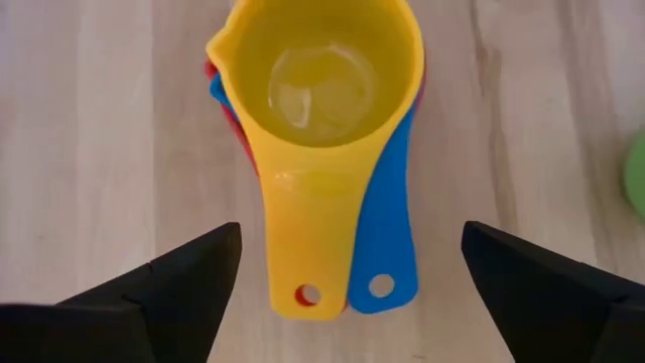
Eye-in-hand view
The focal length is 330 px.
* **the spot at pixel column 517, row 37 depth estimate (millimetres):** 182
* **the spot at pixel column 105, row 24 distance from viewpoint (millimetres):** 197
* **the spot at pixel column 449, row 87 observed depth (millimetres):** 181
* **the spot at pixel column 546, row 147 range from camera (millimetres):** 174
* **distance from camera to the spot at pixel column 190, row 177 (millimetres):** 183
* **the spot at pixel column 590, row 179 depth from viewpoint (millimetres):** 171
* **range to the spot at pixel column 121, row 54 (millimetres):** 194
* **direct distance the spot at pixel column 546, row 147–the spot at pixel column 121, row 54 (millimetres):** 250
